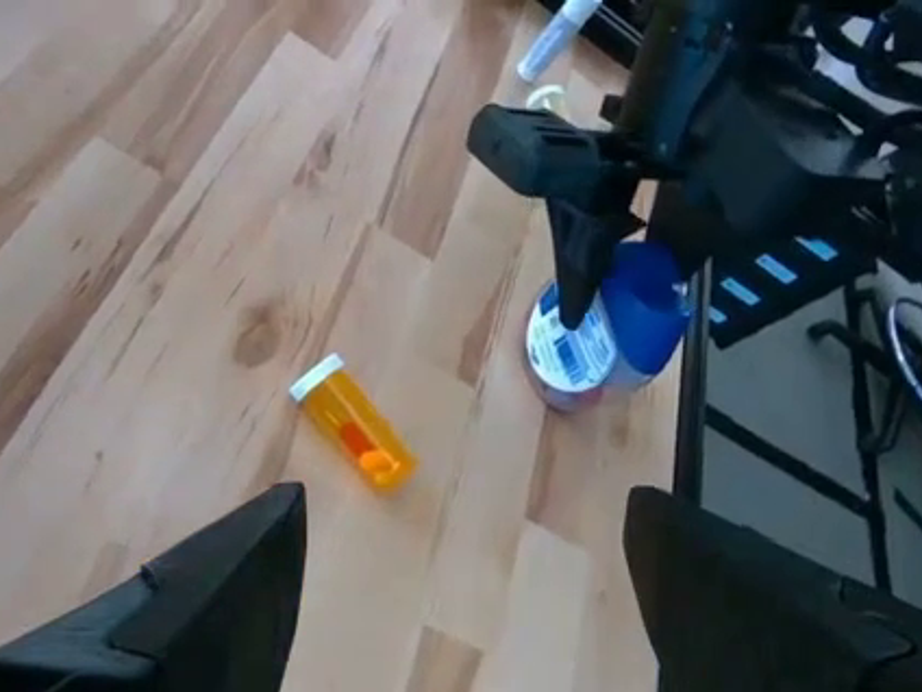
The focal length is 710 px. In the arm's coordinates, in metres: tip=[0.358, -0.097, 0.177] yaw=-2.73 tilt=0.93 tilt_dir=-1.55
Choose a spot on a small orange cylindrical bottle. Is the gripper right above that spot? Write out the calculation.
Small orange cylindrical bottle: pixel (357, 423)
Spot straight below the gripper: (203, 665)
Error right in the image ≈ 0.051 m
Error up in the image ≈ 0.103 m
Image right, in the arm's axes = (cos(yaw), sin(yaw)) = (cos(-2.73), sin(-2.73)) = (-0.916, -0.400)
Image up, in the arm's axes = (-sin(yaw), cos(yaw)) = (0.400, -0.916)
Move = error right · image right + error up · image up = 0.051 · (-0.916, -0.400) + 0.103 · (0.400, -0.916) = (-0.006, -0.115) m
New position = tip + move = (0.358, -0.097) + (-0.006, -0.115) = (0.352, -0.212) m
Distance to move = √((-0.006)² + (-0.115)²) = 0.115 m
Lined up (within 0.02 m)? 0.115 ≥ 0.02, so no
